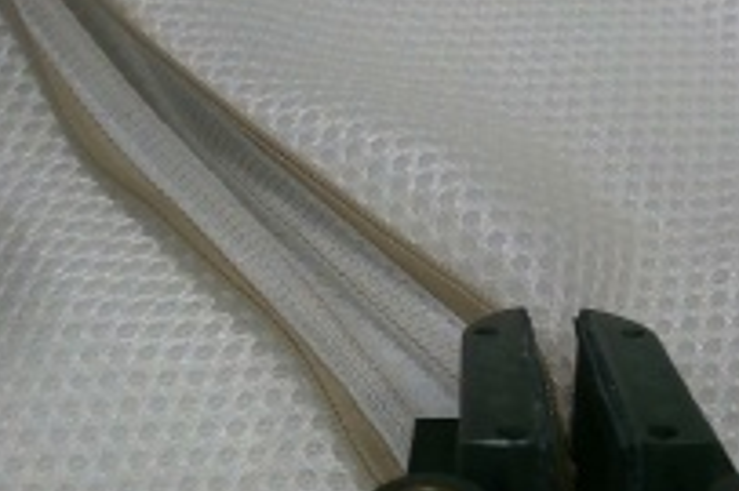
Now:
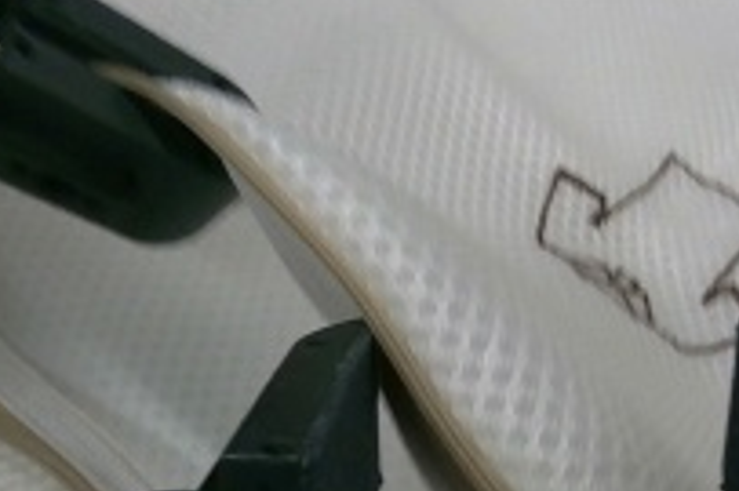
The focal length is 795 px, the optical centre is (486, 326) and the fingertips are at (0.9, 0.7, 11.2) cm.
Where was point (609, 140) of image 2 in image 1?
out of view
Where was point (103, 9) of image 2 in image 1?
out of view
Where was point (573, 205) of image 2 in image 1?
out of view
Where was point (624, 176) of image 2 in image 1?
out of view
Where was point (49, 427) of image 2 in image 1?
[246, 260]
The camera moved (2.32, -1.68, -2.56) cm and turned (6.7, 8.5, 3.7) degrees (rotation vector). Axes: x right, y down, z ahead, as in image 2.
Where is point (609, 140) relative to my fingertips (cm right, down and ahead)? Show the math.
In image 1: out of view, so can't triangulate
Depth by eye ~ 21.1 cm
Right of the camera = (x - centre x) * depth / focal length = (609 - 486) * 21.1 / 795 = 3.3 cm
Down from the camera = (y - centre y) * depth / focal length = (140 - 326) * 21.1 / 795 = -4.9 cm
Offset = (right, down, depth) - fingertips = (3.3, -4.9, 21.1) - (0.9, 0.7, 11.2) = (2.4, -5.6, 9.9) cm
Would closing now pinch that exact spot? no
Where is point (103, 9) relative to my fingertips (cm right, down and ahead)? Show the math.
In image 1: out of view, so can't triangulate
Depth by eye ~ 9.8 cm
Right of the camera = (x - centre x) * depth / focal length = (103 - 486) * 9.8 / 795 = -4.7 cm
Down from the camera = (y - centre y) * depth / focal length = (9 - 326) * 9.8 / 795 = -3.9 cm
Offset = (right, down, depth) - fingertips = (-4.7, -3.9, 9.8) - (0.9, 0.7, 11.2) = (-5.6, -4.6, -1.4) cm
Would closing now pinch that exact spot? no
